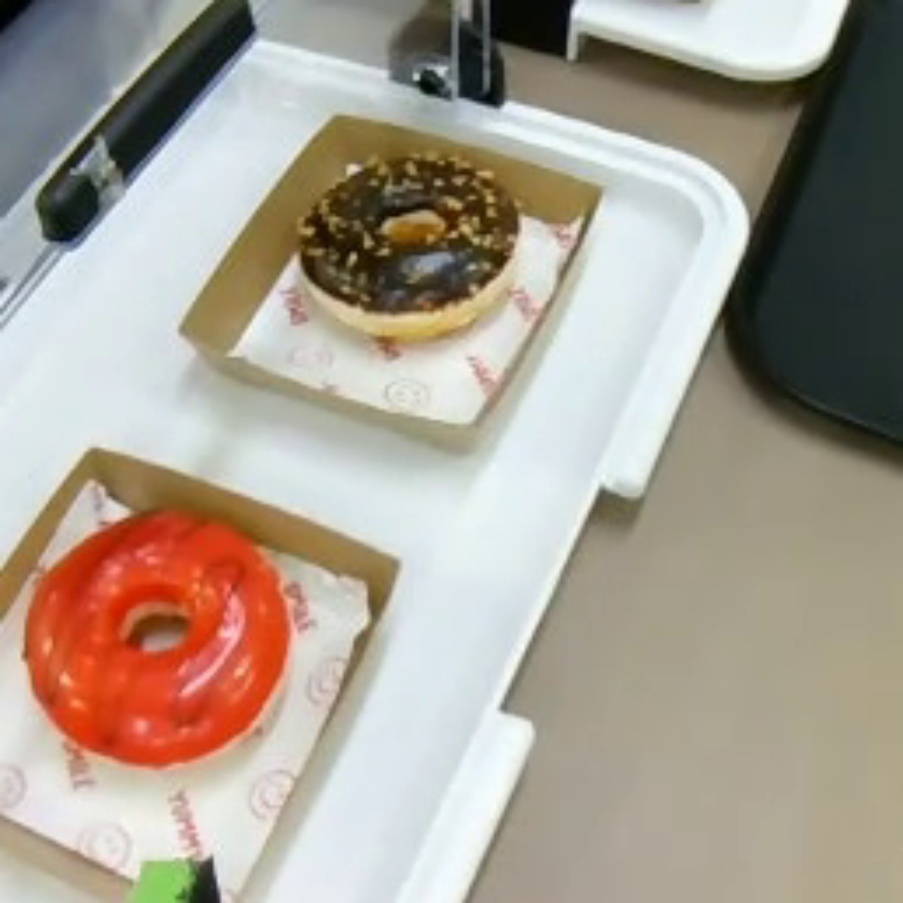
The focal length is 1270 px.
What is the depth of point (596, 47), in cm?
63.8
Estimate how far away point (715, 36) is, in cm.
63.3
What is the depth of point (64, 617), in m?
0.412
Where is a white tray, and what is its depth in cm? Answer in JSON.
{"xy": [355, 897], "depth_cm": 39.7}
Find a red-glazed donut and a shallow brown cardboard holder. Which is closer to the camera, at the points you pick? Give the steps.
Red-glazed donut: pixel (138, 705), depth ≈ 39.9 cm
Shallow brown cardboard holder: pixel (138, 484), depth ≈ 46.0 cm
Comparison: 39.9 < 46.0
Closer to the camera: red-glazed donut
